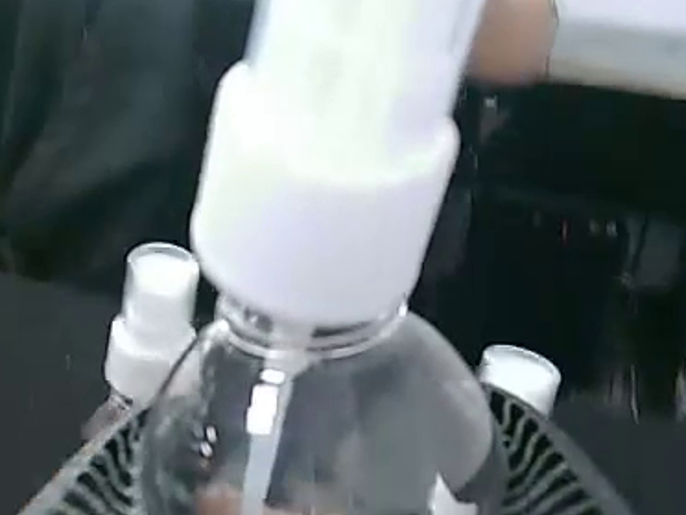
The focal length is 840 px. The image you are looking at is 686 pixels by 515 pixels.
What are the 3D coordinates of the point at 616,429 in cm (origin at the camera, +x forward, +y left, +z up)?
(39.4, -13.0, -8.1)

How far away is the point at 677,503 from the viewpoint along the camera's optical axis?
1.151 ft

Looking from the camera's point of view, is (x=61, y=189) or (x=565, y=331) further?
(x=565, y=331)

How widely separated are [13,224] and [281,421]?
57.8cm

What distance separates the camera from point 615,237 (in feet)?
4.999

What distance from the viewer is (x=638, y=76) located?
1.517 metres

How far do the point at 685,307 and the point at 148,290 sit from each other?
62.59 inches

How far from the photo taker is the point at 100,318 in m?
0.454

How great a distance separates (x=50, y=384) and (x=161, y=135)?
0.840 ft

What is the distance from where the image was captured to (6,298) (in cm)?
47.0

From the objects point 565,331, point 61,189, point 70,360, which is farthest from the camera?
point 565,331

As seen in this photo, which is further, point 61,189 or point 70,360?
point 61,189

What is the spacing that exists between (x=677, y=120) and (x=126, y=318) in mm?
1488

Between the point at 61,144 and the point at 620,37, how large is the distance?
1415 mm

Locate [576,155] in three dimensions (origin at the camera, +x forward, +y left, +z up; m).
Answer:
(1.604, -0.451, 0.196)

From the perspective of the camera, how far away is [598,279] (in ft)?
5.060

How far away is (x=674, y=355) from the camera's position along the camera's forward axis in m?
1.585

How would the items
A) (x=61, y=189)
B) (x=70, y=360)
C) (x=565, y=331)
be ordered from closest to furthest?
(x=70, y=360), (x=61, y=189), (x=565, y=331)

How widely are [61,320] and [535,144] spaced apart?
51.32 inches

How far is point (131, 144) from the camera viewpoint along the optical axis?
0.605 meters

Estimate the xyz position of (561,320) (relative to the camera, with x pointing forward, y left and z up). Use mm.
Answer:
(1566, -412, -118)

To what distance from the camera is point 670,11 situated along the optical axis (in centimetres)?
175.7
